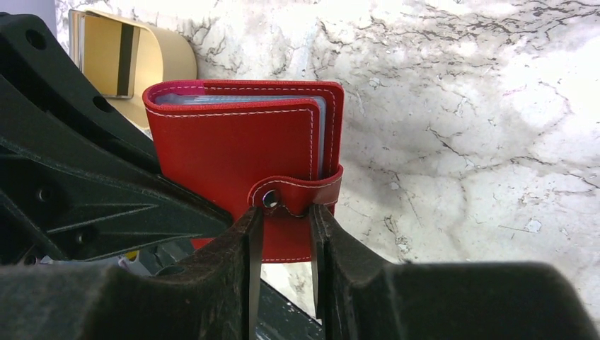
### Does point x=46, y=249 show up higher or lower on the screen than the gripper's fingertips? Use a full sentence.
In the camera image, point x=46, y=249 appears lower than the gripper's fingertips.

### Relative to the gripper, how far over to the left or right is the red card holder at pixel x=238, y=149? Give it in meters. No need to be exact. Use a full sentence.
To line the gripper up with the red card holder at pixel x=238, y=149, it needs to move 0.02 meters left.

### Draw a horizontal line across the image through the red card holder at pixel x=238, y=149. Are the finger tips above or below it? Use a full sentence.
The finger tips appear below the red card holder at pixel x=238, y=149 in the image.

